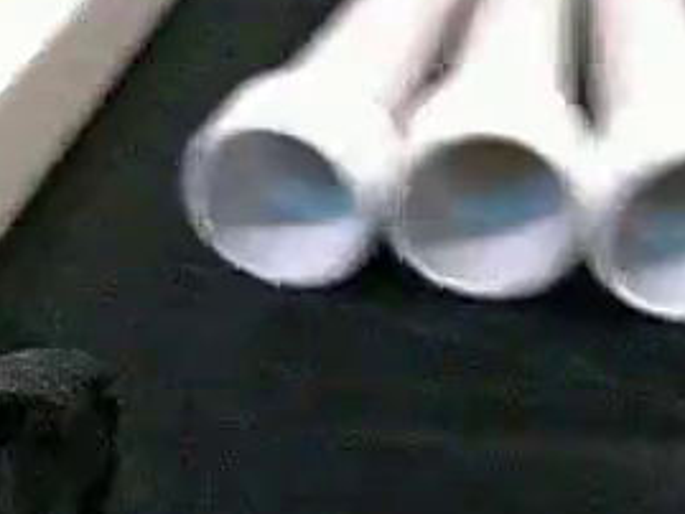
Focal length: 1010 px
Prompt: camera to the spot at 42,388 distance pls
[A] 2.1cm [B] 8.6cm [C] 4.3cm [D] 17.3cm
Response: B

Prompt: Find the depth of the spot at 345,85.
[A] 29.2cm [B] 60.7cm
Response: A

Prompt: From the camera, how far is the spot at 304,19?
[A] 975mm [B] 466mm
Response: B

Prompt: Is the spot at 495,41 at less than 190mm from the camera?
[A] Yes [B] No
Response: B

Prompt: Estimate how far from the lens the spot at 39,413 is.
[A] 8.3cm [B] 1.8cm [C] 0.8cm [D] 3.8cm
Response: A

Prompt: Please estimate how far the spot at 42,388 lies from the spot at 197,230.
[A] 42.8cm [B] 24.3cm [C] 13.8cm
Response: B

